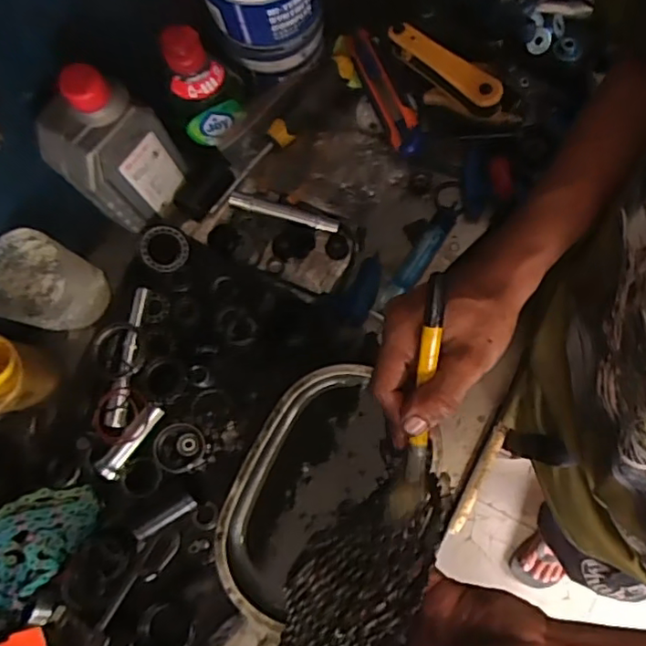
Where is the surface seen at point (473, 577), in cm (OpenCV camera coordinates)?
(34.8, 57.2, 127.6)

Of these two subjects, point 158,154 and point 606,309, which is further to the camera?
point 158,154

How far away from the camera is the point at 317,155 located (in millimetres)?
579

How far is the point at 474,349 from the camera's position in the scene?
0.357 meters

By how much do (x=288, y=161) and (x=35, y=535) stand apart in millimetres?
396

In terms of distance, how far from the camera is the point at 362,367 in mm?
516

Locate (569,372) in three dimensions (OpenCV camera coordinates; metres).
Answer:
(0.198, 0.039, 0.433)

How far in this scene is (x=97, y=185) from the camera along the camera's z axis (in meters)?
0.473

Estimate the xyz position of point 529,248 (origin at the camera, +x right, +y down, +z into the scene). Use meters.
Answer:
(0.141, -0.051, 0.371)

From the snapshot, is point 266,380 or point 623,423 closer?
point 623,423

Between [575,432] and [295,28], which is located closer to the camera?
[575,432]

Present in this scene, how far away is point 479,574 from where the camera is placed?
1271mm

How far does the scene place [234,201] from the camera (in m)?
0.569

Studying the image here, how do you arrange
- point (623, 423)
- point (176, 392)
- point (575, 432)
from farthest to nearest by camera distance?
point (176, 392) > point (575, 432) > point (623, 423)

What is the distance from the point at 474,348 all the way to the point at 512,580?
1102 millimetres

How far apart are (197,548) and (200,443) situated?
88 mm

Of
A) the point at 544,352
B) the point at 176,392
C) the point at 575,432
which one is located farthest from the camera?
the point at 176,392

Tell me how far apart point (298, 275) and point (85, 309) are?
7.59 inches

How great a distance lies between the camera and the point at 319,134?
0.572 m

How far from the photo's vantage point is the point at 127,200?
20.28 inches

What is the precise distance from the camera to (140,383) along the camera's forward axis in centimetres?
53.7

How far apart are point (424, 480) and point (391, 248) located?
256 millimetres

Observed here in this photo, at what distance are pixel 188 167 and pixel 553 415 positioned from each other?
402 millimetres
